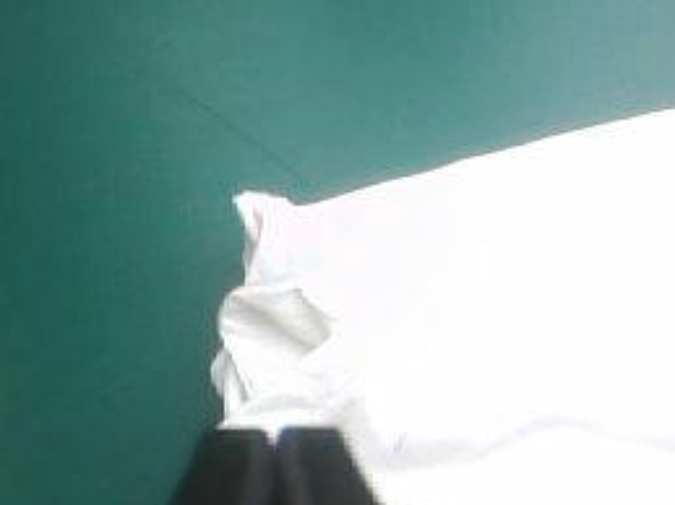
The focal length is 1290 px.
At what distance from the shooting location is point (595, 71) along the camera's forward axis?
1.588 feet

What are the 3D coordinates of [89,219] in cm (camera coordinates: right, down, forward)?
(-9.5, -1.2, 48.8)

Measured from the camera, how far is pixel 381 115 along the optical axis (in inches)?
19.21

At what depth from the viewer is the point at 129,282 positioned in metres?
0.48

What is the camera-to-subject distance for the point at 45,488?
1.478ft

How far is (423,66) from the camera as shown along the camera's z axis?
494 mm

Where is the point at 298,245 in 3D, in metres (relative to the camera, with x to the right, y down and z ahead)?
(-0.014, -0.002, 0.458)

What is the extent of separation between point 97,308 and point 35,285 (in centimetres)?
2.7

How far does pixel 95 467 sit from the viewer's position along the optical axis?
0.45 meters

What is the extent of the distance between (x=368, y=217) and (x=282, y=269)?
0.04 m

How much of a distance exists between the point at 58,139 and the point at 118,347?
0.09 meters

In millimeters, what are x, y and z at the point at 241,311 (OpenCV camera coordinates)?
(-33, 20, 445)

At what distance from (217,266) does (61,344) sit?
6.4 centimetres

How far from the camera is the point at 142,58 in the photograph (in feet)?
1.68

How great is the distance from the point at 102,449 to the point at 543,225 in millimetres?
171

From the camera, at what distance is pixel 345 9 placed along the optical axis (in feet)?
1.67

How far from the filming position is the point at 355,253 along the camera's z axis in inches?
17.72
